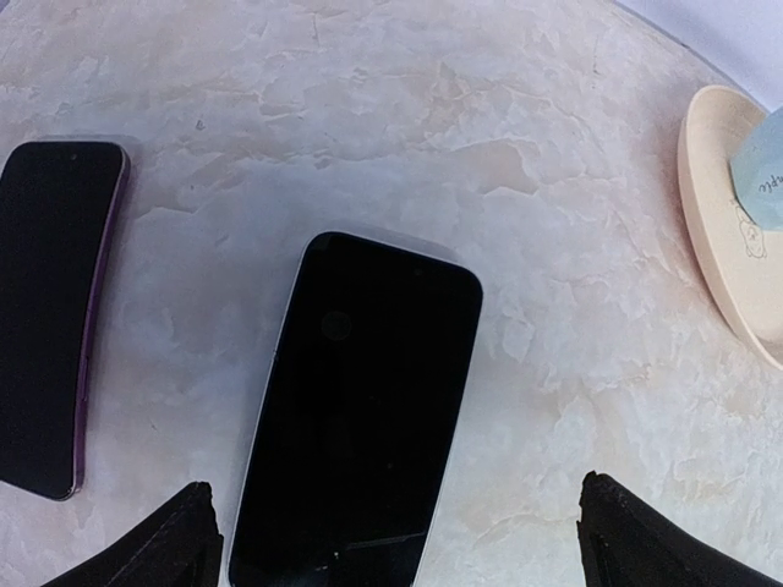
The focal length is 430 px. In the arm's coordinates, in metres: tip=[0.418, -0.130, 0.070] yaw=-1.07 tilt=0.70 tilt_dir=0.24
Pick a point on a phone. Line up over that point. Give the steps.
Phone: at (357, 422)
Where the gripper would land: (366, 470)
Gap right in the image ≈ -0.003 m
Gap up in the image ≈ 0.018 m
Image right, in the arm's axes = (cos(yaw), sin(yaw)) = (cos(-1.07), sin(-1.07)) = (0.480, -0.877)
Image up, in the arm's axes = (-sin(yaw), cos(yaw)) = (0.877, 0.480)
Move = gap right * image right + gap up * image up = -0.003 * (0.480, -0.877) + 0.018 * (0.877, 0.480) = (0.014, 0.011) m
New position = tip + move = (0.418, -0.130) + (0.014, 0.011) = (0.432, -0.119) m
Length of the move = sqrt(0.014^2 + 0.011^2) = 0.018 m
Already lined up (within 0.02 m)? 0.018 < 0.02, so yes
